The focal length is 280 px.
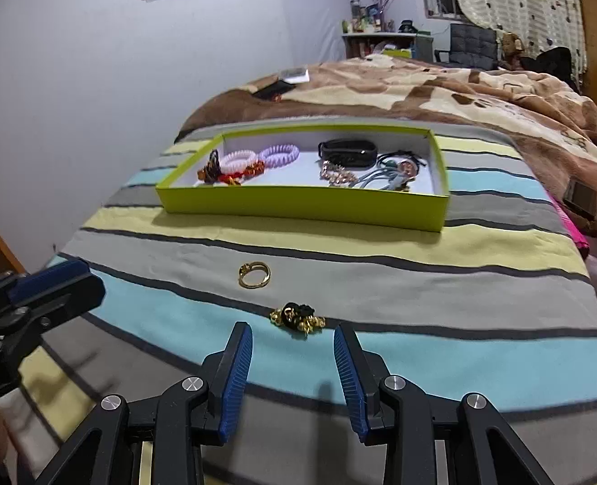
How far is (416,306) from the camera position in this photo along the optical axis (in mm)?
153

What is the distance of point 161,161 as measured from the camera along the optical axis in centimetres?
42.5

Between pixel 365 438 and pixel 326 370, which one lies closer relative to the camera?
pixel 365 438

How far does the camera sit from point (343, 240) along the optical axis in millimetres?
206

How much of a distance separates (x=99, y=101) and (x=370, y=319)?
1590 millimetres

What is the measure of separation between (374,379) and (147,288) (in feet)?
0.63

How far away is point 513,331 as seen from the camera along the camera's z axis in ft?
0.41

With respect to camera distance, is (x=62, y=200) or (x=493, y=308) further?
(x=62, y=200)

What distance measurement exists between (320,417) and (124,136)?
160.8 centimetres

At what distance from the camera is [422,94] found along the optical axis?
2.344 ft

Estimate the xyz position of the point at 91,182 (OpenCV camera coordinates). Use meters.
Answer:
(-1.109, -0.346, 1.177)

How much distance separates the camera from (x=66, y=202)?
1098 mm

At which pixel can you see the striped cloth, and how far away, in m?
(428, 347), 0.133 m

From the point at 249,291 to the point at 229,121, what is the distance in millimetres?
728

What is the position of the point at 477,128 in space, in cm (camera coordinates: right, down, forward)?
(27.5, -18.0, 33.8)

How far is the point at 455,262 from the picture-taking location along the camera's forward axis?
17.2 cm

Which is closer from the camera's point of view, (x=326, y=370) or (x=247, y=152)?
(x=326, y=370)

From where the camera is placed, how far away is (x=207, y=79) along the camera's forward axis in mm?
1432
